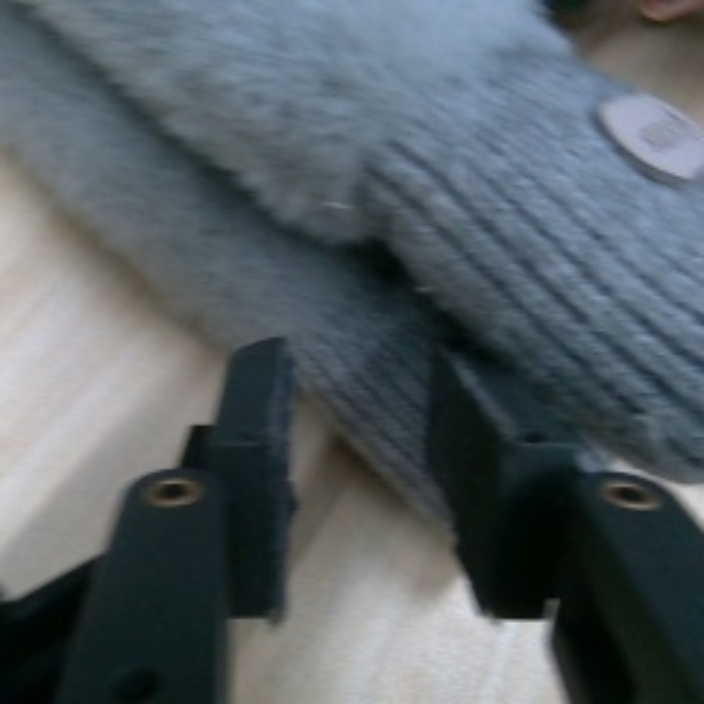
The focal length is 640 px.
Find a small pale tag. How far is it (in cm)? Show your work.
Pixel: (661, 139)
Edge pixels: (617, 100), (701, 172)
Size in the image = √((701 − 617)² + (172 − 100)²) = 111 px
Actual size ≈ 1.9 cm
Depth = focal length × actual size / size in the image = 640 × 1.9 / 111 = 11.0 cm
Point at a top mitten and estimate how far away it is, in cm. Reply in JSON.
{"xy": [397, 115], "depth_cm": 10.8}
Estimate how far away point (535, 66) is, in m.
0.12
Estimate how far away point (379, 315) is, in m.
0.13
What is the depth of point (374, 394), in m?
0.13
